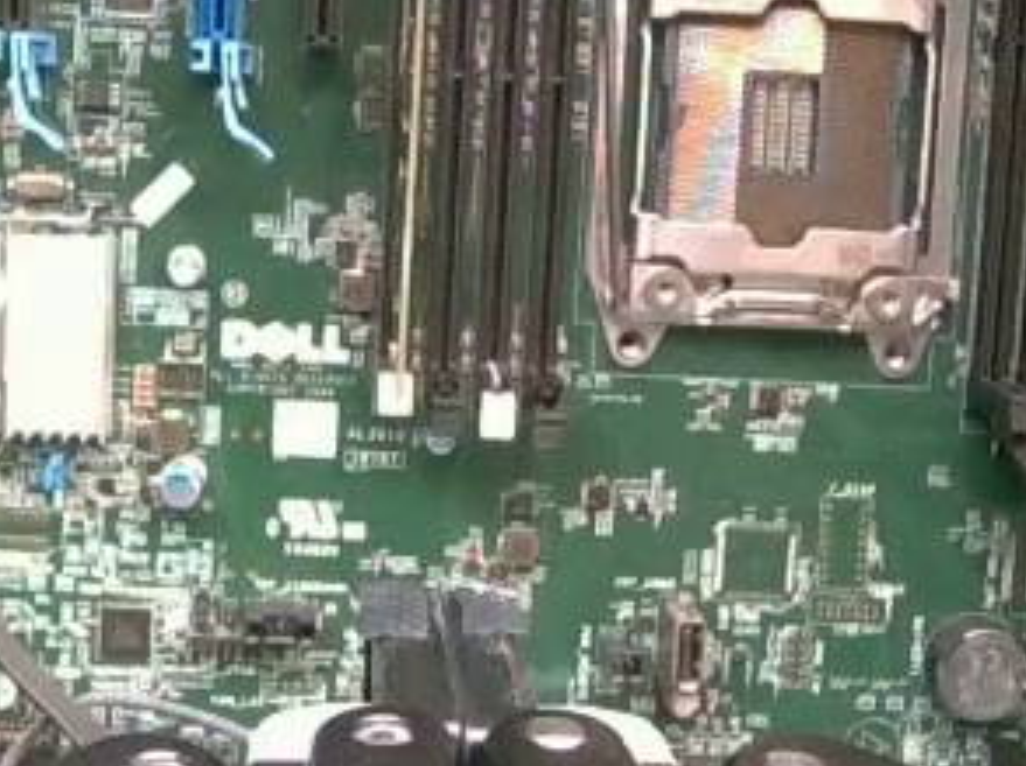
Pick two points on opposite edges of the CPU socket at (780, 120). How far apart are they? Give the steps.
Physical size: about 7.8 cm
Opposite edges: (593, 113), (960, 128)
Size in pixels = sqrt((960 - 593)^2 + (128 - 113)^2) = 367 px
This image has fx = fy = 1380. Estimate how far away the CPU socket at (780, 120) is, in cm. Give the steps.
Distance from the camera = focal length * physical size / size in pixels = 1380 * 7.8 / 367 = 29.3 cm
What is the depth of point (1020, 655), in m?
0.291
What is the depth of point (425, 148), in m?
0.285
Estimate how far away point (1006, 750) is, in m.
0.297
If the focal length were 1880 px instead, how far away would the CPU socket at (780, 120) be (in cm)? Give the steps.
Distance from the camera = focal length * physical size / size in pixels = 1880 * 7.8 / 367 = 40.0 cm
